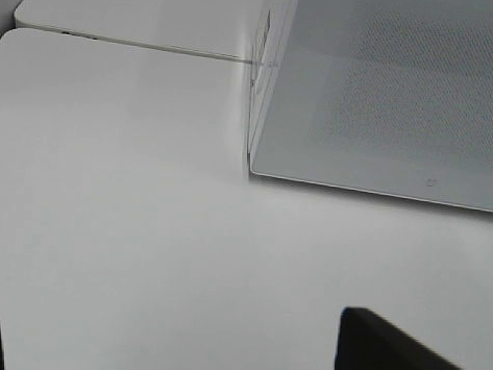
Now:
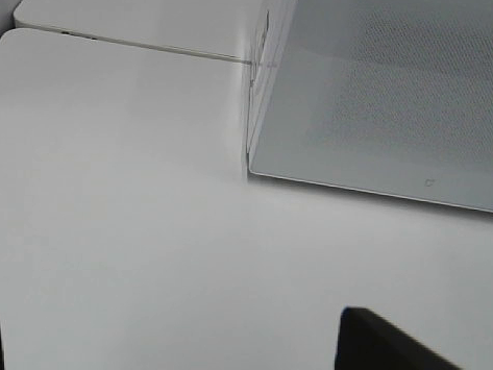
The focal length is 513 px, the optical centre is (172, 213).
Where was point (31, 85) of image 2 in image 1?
[32, 85]
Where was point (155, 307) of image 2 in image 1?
[156, 308]
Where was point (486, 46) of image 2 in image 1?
[488, 45]
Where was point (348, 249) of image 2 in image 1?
[349, 249]
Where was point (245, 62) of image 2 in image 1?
[246, 61]
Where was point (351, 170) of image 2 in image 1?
[353, 170]
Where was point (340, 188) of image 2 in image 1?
[341, 188]
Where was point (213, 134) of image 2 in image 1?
[213, 134]
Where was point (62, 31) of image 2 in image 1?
[62, 31]
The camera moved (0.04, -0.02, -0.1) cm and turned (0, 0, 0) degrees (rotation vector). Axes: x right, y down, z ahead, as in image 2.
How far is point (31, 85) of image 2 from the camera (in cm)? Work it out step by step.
In image 1: (32, 85)
Lens distortion: small
Without the rotation = (32, 85) rotated by (0, 0, 0) degrees = (32, 85)
Parallax in x = 32 - 31 = 1 px, too small to triangulate
Depth by eye ≈ 62.3 cm
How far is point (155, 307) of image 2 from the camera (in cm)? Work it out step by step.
In image 1: (156, 308)
Lens distortion: small
Without the rotation = (156, 308) rotated by (0, 0, 0) degrees = (156, 308)
Parallax in x = 156 - 155 = 1 px, too small to triangulate
Depth by eye ≈ 42.8 cm
